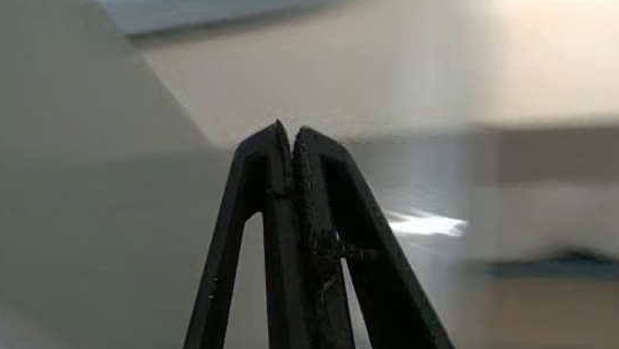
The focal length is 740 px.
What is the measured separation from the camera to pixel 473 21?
1.806ft

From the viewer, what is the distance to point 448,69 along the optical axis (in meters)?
0.54

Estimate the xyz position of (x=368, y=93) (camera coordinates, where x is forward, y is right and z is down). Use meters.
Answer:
(0.552, 0.040, -0.058)

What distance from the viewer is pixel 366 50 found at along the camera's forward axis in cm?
56.9

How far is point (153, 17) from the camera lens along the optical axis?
24.67 inches

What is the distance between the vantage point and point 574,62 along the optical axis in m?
0.51

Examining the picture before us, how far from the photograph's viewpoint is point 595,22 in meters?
0.52

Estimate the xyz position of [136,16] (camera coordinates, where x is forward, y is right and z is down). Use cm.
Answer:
(61.8, -14.7, -13.2)

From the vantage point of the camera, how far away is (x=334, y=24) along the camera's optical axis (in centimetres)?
58.9

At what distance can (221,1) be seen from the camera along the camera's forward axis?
0.59 metres

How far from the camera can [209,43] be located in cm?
62.0
